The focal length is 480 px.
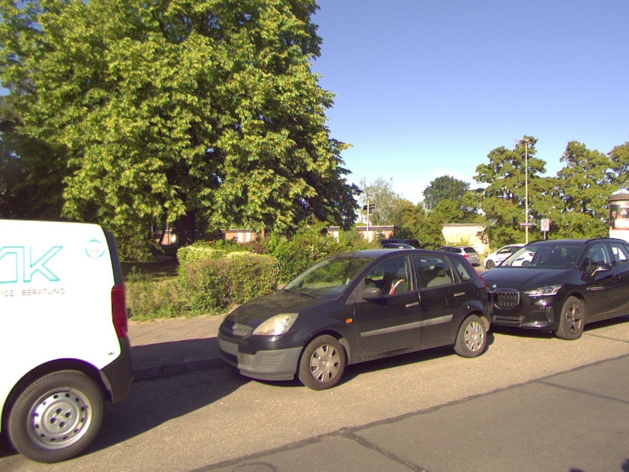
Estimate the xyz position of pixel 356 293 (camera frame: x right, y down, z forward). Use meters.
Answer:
(0.48, 0.63, 5.47)

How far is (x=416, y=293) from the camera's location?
19.4ft

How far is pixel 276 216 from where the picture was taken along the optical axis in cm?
1539

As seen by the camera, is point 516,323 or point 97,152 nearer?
point 516,323

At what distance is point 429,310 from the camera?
605 cm

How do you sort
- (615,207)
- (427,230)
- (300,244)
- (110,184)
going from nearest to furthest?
(110,184) < (300,244) < (615,207) < (427,230)

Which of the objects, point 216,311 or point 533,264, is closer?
point 533,264

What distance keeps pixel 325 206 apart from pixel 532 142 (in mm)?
22811

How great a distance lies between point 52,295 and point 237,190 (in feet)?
38.0

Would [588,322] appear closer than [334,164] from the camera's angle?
Yes

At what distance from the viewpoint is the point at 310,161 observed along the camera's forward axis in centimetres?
1679

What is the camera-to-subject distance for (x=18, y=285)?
3.31 m

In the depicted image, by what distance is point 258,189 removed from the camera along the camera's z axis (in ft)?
48.8

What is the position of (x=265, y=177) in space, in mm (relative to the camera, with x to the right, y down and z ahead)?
(-1637, -1849, 15592)

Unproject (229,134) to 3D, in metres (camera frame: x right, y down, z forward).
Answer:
(-2.56, -2.92, 14.20)

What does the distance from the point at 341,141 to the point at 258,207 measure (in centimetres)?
519

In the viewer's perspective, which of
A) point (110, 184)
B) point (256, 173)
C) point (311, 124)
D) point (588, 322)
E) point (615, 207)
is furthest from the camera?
point (615, 207)

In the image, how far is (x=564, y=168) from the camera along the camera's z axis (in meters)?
36.4

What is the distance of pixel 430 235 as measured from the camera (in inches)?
1601

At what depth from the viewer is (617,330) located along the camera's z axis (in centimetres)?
749

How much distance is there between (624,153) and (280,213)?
30572mm

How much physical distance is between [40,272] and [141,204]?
10.5 m

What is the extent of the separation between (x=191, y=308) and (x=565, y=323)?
649 cm
